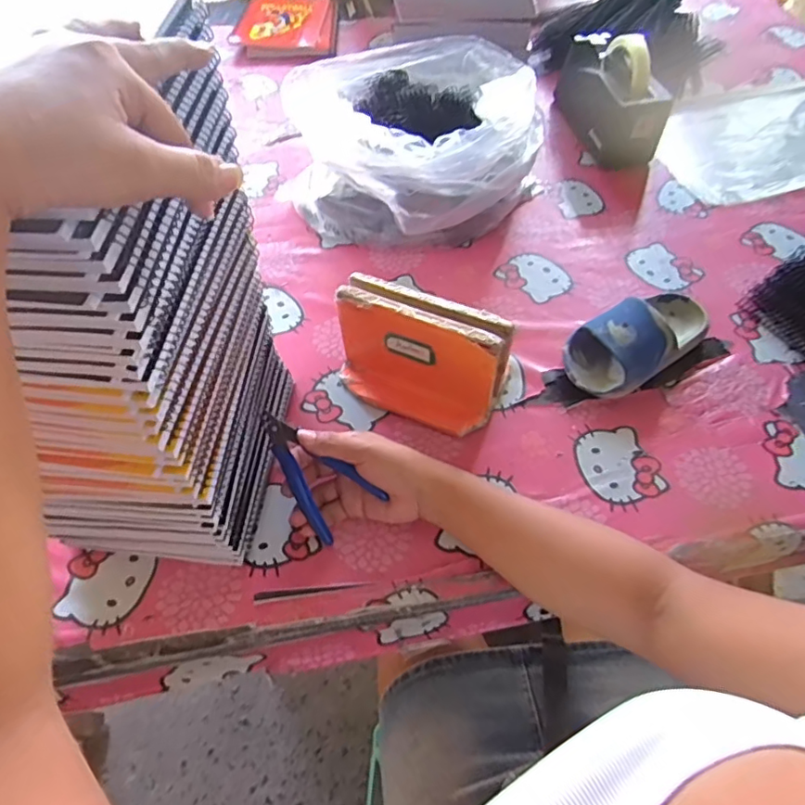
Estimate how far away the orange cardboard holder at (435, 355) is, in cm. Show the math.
Edge pixels: (335, 300), (510, 355)
Actual size ≈ 17.2 cm
Size in pixels = sqrt((510 - 335)^2 + (355 - 300)^2) = 183 px
Focal length ≈ 560 px
Depth = focal length * actual size / size in pixels = 560 * 17.2 / 183 = 52.6 cm
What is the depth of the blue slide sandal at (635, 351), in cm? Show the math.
Edge pixels: (571, 383), (695, 301)
Actual size ≈ 15.2 cm
Size in pixels = sqrt((695 - 571)^2 + (383 - 301)^2) = 149 px
Depth = focal length * actual size / size in pixels = 560 * 15.2 / 149 = 57.1 cm
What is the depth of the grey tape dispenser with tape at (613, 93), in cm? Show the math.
Edge pixels: (617, 36), (617, 170)
Actual size ≈ 18.7 cm
Size in pixels = 170 - 36 = 134 px
Depth = focal length * actual size / size in pixels = 560 * 18.7 / 134 = 78.1 cm
